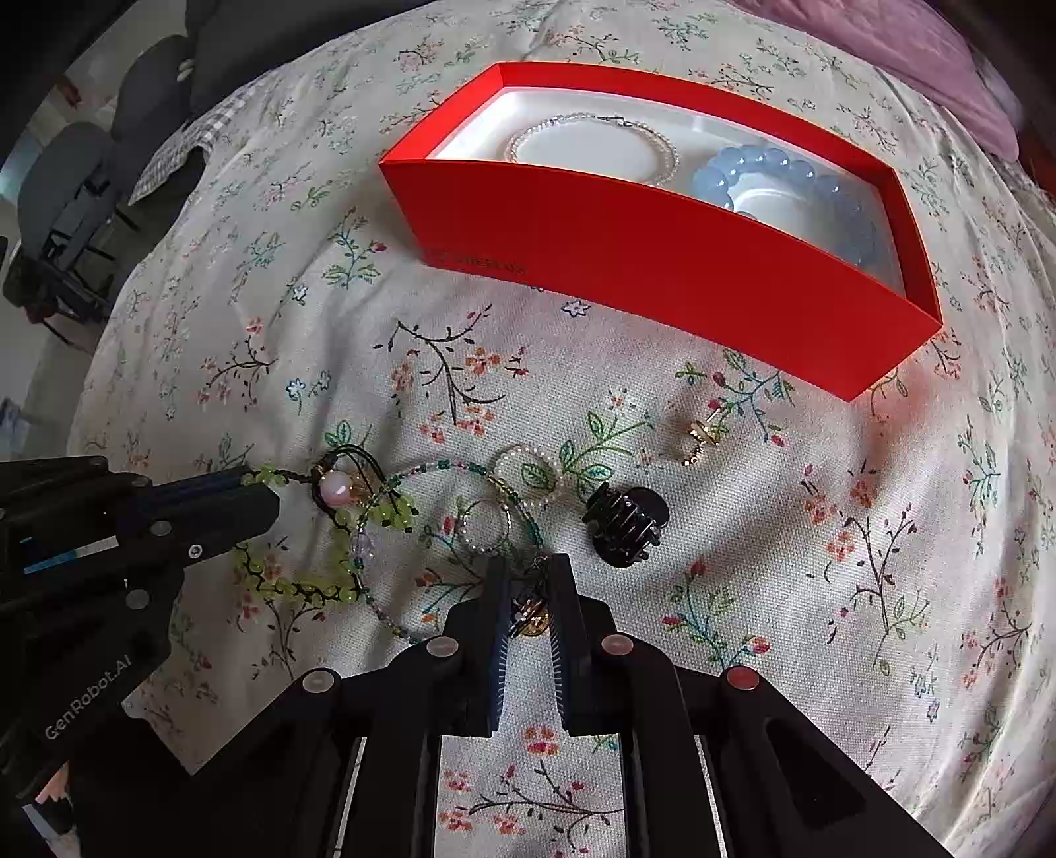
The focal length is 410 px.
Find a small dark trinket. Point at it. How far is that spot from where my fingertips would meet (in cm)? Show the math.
Where the fingertips would meet: pixel (533, 576), depth ≈ 12.9 cm
Small dark trinket: pixel (628, 523), depth ≈ 11.0 cm
Forward = object depth - fingertip depth = 11.0 - 12.9 = -1.9 cm
Right of the fingertips ≈ 2.6 cm
Down from the fingertips ≈ -2.0 cm
Straight-line distance = sqrt(forward^2 + right^2 + down^2) = sqrt((-1.9)^2 + 2.6^2 + (-2.0)^2) = 3.8 cm
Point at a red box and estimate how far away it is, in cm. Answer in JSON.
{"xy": [823, 323], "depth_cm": 9.1}
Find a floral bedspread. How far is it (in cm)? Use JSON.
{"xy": [863, 552], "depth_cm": 9.9}
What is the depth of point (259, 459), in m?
0.14
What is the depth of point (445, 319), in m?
0.14
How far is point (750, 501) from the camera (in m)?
0.11
